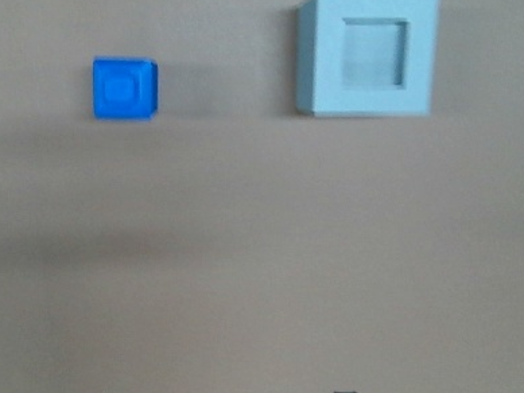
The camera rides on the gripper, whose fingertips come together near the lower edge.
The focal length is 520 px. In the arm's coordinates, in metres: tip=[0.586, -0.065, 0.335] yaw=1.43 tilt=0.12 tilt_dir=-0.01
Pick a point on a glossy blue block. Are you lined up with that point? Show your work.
Glossy blue block: at (364, 42)
Going straight down, the gripper lands at: (201, 182)
Error right in the picture ~ 0.128 m
Error up in the picture ~ 0.117 m
Picture right, in the arm's axes = (cos(yaw), sin(yaw)) = (cos(1.43), sin(1.43)) = (0.140, 0.990)
Picture up, in the arm's axes = (-sin(yaw), cos(yaw)) = (-0.990, 0.140)
Move = error right * picture right + error up * picture up = 0.128 * (0.140, 0.990) + 0.117 * (-0.990, 0.140) = (-0.098, 0.143) m
Goal = tip + move = (0.586, -0.065) + (-0.098, 0.143) = (0.488, 0.078) m
Length of the move = sqrt((-0.098)**2 + 0.143**2) = 0.173 m
Lined up (within 0.02 m)? 0.173 >= 0.02, so no
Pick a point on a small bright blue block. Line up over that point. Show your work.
Small bright blue block: at (124, 82)
Going straight down, the gripper lands at: (201, 182)
Error right in the picture ~ -0.053 m
Error up in the picture ~ 0.090 m
Picture right, in the arm's axes = (cos(yaw), sin(yaw)) = (cos(1.43), sin(1.43)) = (0.140, 0.990)
Picture up, in the arm's axes = (-sin(yaw), cos(yaw)) = (-0.990, 0.140)
Move = error right * picture right + error up * picture up = -0.053 * (0.140, 0.990) + 0.090 * (-0.990, 0.140) = (-0.097, -0.040) m
Goal = tip + move = (0.586, -0.065) + (-0.097, -0.040) = (0.489, -0.105) m
Length of the move = sqrt((-0.097)**2 + (-0.040)**2) = 0.105 m
Lined up already (within 0.02 m)? 0.105 >= 0.02, so no
